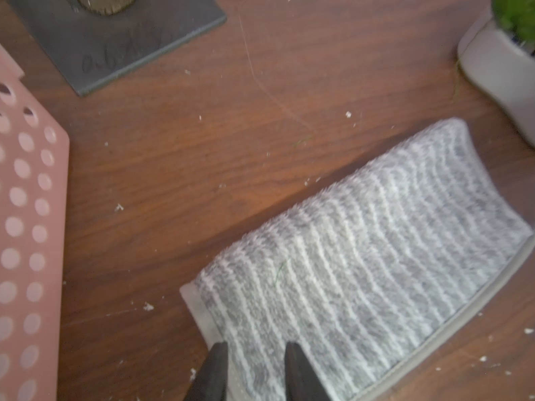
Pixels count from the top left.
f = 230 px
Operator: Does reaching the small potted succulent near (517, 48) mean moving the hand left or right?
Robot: Looks like right.
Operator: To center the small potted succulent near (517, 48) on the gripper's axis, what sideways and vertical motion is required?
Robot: It's 24 cm to the right and 12 cm up.
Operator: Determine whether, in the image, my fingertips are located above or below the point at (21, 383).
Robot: In the image, the fingertips are above the point at (21, 383).
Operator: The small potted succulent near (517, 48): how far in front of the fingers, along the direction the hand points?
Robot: Roughly 18 cm ahead of the tips.
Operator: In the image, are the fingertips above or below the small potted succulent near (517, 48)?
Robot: In the image, the fingertips are below the small potted succulent near (517, 48).
